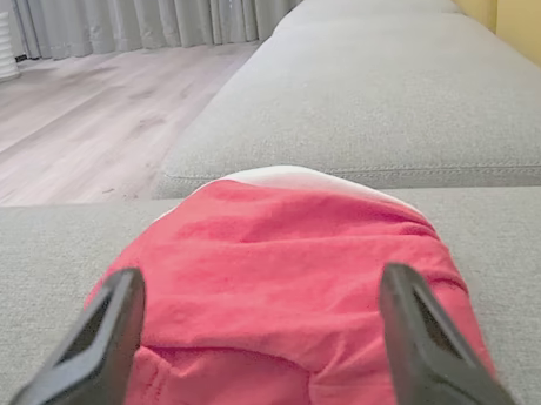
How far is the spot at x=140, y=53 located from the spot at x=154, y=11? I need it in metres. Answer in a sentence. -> It comes to 0.29m.
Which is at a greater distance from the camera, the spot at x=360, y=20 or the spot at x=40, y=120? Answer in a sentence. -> The spot at x=40, y=120 sits farther back.
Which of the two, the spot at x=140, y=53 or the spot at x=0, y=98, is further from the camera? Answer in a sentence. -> The spot at x=140, y=53 lies farther out.
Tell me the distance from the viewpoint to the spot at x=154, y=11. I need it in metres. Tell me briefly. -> Approximately 3.80m.
